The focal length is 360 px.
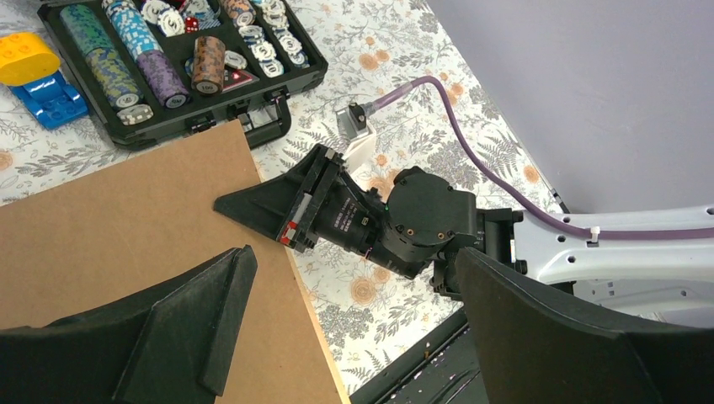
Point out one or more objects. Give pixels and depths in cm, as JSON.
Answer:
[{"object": "blue brick", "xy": [50, 97], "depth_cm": 44.8}, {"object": "yellow brick", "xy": [25, 55], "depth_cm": 40.4}]

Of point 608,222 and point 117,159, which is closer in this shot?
point 608,222

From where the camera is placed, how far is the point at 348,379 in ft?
1.607

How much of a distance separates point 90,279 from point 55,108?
0.267 m

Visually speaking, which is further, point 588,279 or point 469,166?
point 469,166

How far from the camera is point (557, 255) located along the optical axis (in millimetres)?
295

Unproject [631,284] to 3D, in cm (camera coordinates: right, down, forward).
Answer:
(31.7, 9.2, 41.5)

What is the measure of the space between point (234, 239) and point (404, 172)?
0.178 metres

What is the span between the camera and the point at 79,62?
1.457ft

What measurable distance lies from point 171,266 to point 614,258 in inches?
14.91

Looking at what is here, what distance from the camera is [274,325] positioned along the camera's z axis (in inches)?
13.02

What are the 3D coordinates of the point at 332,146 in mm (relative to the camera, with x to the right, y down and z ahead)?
(-44, -98, 603)

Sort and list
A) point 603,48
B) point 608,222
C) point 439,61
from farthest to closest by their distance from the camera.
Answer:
point 439,61 > point 603,48 > point 608,222

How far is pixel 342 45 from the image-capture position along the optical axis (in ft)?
2.256

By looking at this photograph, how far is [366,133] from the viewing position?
0.364 metres

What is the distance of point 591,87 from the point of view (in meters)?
0.699

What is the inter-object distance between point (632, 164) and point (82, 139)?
925 millimetres

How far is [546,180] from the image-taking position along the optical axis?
792mm
